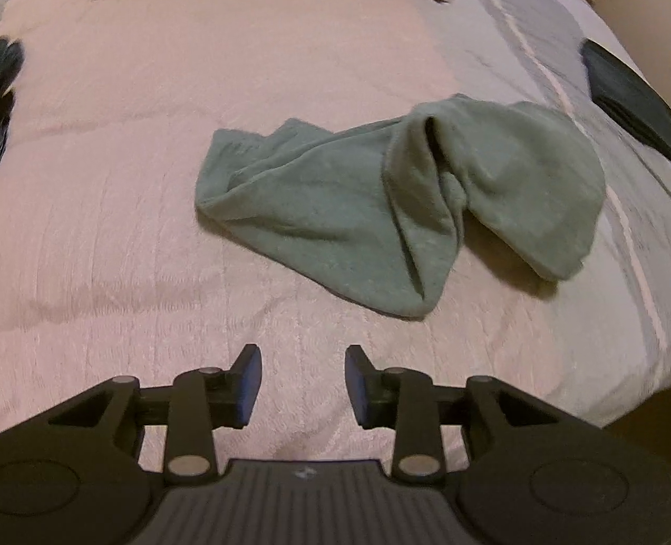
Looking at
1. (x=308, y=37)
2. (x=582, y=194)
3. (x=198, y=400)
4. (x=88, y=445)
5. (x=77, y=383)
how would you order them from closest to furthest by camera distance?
(x=88, y=445), (x=198, y=400), (x=77, y=383), (x=582, y=194), (x=308, y=37)

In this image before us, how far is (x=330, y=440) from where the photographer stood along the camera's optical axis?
1.143 feet

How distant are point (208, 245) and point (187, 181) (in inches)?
3.78

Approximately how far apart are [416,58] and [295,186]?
15.74 inches

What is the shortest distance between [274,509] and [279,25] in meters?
0.703

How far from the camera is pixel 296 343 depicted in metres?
0.378

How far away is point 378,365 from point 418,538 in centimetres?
34.6

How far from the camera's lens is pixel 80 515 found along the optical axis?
0.042 m

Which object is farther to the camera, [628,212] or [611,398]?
[628,212]

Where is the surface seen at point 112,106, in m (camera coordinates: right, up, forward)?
(-0.317, 0.240, 0.461)

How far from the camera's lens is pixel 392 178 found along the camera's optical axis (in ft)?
1.336

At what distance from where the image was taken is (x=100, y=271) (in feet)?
1.218

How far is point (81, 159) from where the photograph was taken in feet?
1.396

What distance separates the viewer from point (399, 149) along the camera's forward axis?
384 mm

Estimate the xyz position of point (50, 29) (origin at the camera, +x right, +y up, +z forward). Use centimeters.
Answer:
(-53.4, 46.6, 48.7)

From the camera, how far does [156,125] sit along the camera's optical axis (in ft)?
1.514

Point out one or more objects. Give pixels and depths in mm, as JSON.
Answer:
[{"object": "bed", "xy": [104, 219], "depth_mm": 401}]
